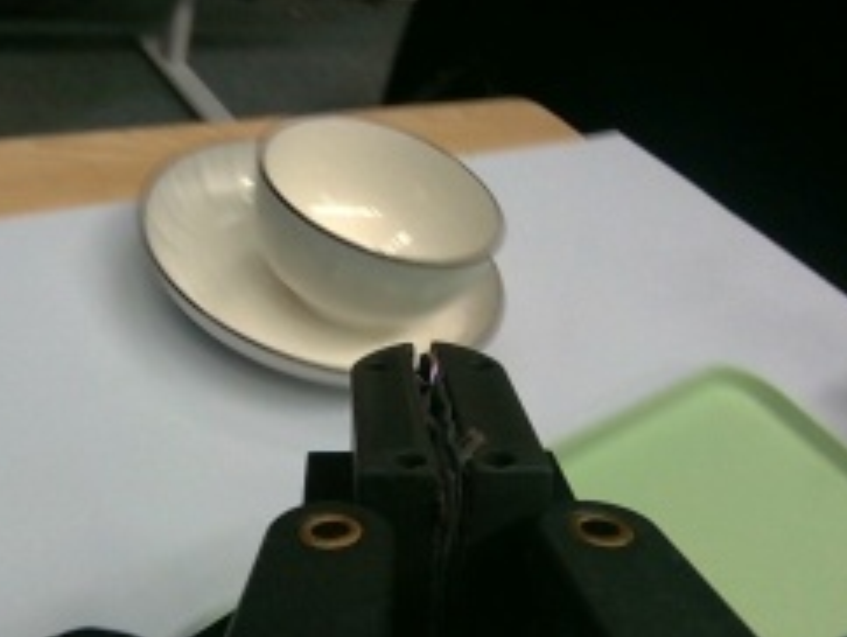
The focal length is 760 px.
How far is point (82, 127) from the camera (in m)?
1.594
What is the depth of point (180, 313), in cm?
35.5
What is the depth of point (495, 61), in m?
1.415
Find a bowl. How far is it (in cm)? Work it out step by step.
Pixel: (383, 218)
Edge pixels: (264, 222), (502, 222)
Span in pixels = 502 - 264 = 238 px
Actual span ≈ 11.1 cm
Depth = focal length × actual span / span in pixels = 760 × 11.1 / 238 = 35.4 cm
